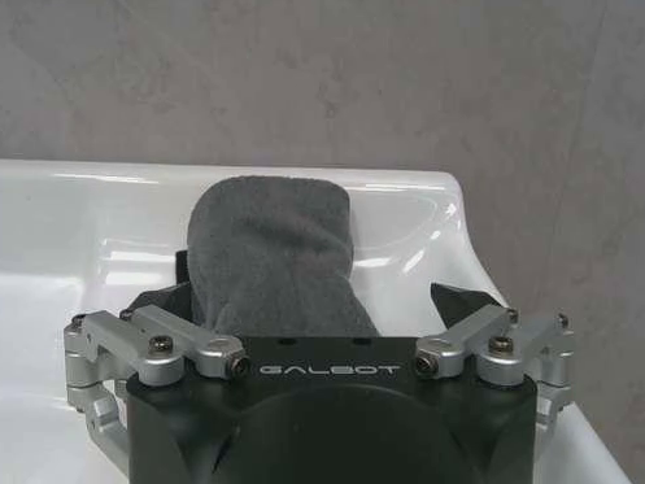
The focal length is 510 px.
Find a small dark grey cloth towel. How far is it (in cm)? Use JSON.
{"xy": [269, 238], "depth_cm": 22.6}
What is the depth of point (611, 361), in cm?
37.2
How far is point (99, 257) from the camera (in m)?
0.287
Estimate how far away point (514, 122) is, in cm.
30.1
